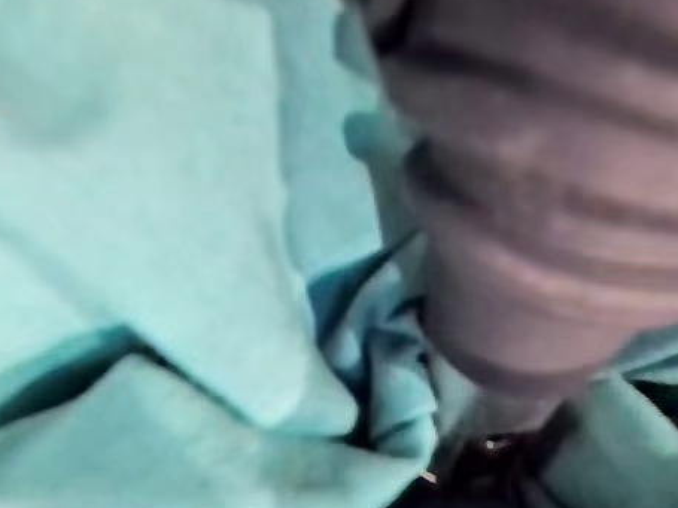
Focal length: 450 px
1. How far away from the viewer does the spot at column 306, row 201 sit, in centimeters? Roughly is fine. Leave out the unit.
8
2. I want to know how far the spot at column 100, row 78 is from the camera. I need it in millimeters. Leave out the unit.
64
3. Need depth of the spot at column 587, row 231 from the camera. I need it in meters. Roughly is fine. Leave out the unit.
0.06
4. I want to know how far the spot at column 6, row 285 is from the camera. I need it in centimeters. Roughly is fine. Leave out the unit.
7
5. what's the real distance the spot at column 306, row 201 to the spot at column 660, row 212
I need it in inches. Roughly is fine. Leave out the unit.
2
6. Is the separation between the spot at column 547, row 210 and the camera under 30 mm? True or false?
false
